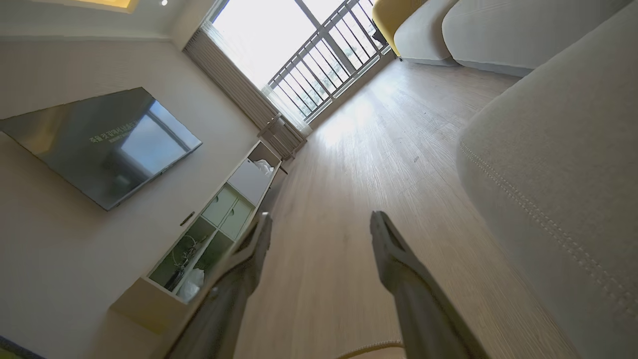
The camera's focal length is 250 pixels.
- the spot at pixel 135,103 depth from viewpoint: 2.2 m
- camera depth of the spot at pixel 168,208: 1.8 m
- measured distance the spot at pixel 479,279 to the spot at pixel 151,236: 1.8 m
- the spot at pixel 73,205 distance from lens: 1.4 m
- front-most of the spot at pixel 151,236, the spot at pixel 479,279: the spot at pixel 479,279
